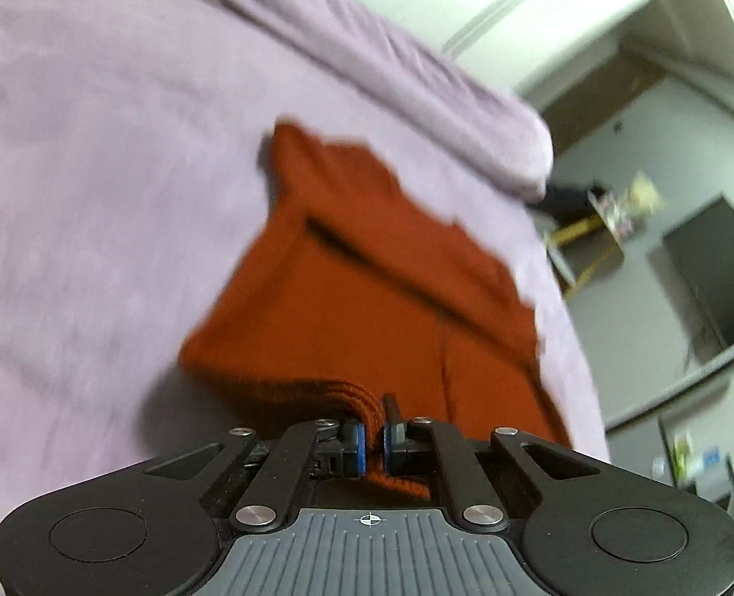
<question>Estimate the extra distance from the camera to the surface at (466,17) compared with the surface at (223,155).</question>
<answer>1.326 m</answer>
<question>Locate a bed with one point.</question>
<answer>(84,176)</answer>
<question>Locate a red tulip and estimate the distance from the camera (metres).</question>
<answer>No red tulip in view, so I can't say.</answer>
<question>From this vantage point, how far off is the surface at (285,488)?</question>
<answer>0.069 m</answer>
